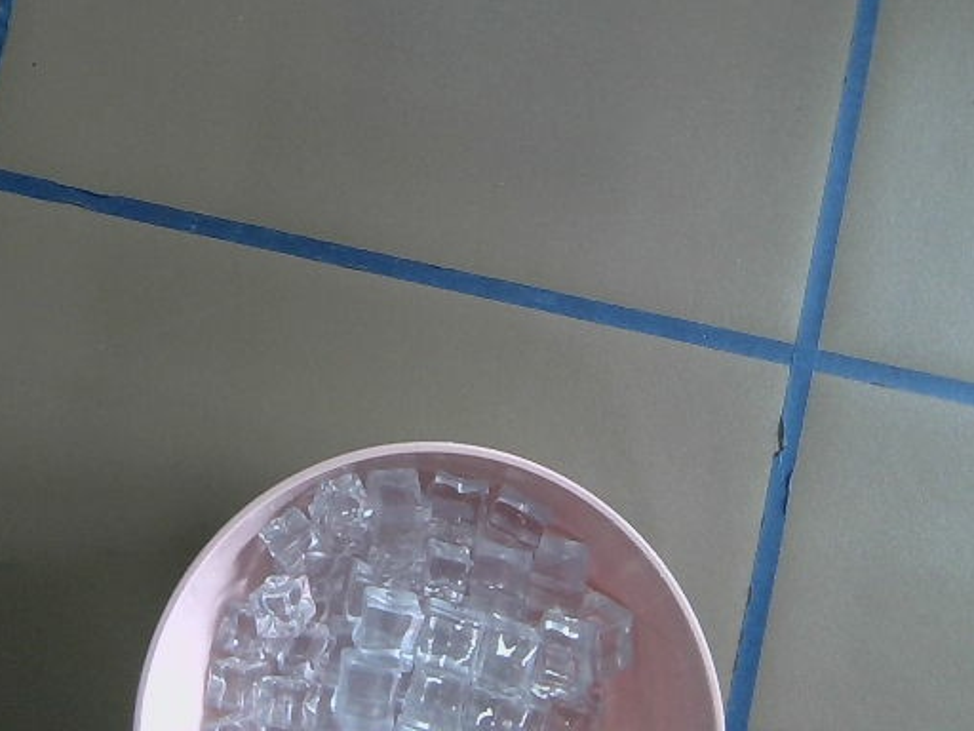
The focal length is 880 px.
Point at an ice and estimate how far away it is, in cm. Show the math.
Pixel: (282, 606)
Endpoints: (274, 574), (291, 637)
Span in the image = √((291 − 274)² + (637 − 574)²) = 65 px
True span ≈ 2.5 cm
Distance = focal length × true span ÷ span in the image = 880 × 2.5 ÷ 65 = 33.8 cm
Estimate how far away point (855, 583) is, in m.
0.398
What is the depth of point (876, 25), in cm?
41.9
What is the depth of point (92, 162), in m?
0.419
